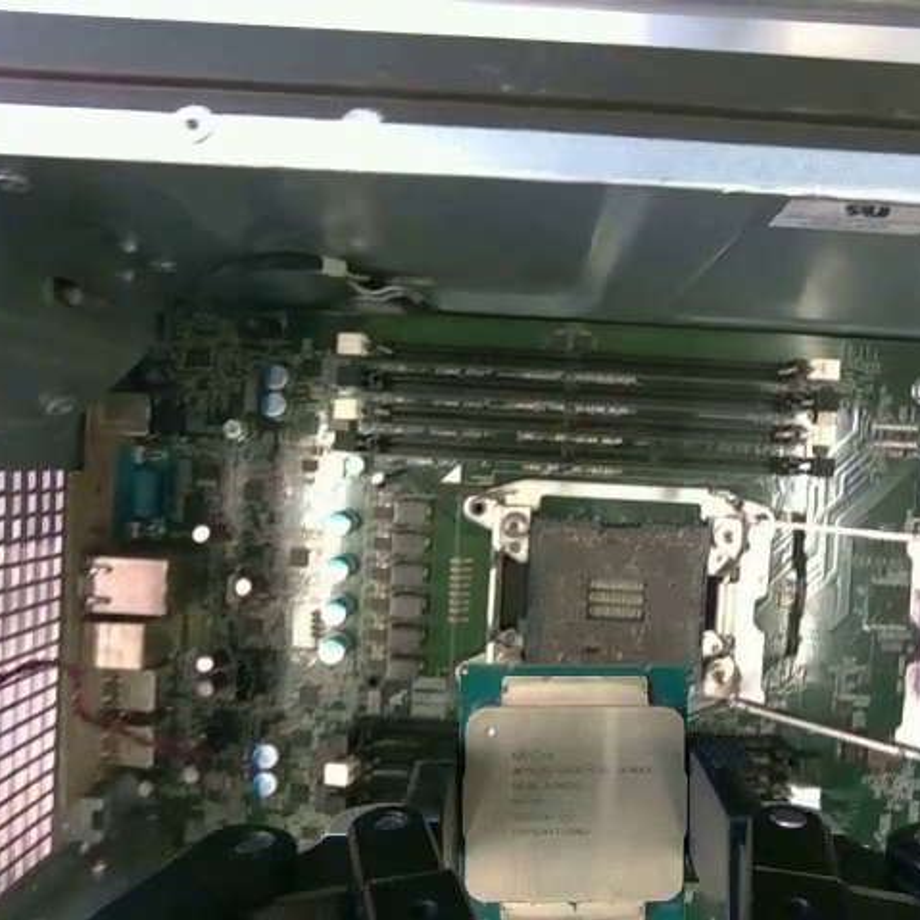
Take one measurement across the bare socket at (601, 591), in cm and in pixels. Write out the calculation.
Real span ≈ 5.9 cm
Edges: (526, 589), (703, 595)
Span in the image = √((703 - 526)² + (595 - 589)²) = 177 px
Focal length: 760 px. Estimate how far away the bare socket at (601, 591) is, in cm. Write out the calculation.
Distance = focal length × real span / span in the image = 760 × 5.9 / 177 = 25.3 cm
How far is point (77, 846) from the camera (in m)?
0.228
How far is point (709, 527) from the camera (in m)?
0.253
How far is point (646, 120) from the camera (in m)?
0.103
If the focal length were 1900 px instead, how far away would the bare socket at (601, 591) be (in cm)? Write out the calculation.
Distance = focal length × real span / span in the image = 1900 × 5.9 / 177 = 63.3 cm
